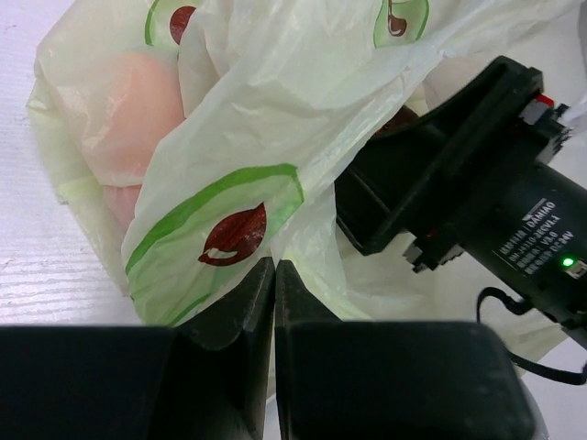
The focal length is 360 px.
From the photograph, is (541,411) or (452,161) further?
(541,411)

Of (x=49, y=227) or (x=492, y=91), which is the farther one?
(x=49, y=227)

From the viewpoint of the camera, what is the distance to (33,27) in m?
0.23

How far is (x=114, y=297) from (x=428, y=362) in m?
0.21

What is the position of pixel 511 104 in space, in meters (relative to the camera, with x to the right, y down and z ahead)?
(0.090, -0.049, 0.143)

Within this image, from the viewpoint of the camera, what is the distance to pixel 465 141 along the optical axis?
0.498 feet

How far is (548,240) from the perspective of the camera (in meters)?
0.15

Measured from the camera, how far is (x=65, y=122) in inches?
7.69

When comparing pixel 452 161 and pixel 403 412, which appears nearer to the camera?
pixel 403 412

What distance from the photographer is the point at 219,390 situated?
5.3 centimetres

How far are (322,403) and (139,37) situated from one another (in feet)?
0.79

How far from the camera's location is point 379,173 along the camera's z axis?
18.1cm

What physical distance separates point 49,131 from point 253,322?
0.20 metres

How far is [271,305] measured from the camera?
93mm

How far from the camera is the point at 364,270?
270mm

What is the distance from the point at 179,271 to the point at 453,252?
0.443 ft

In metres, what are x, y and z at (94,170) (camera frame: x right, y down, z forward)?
(-0.108, -0.030, 0.197)

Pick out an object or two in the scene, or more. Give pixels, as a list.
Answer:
- plastic bag (240, 137)
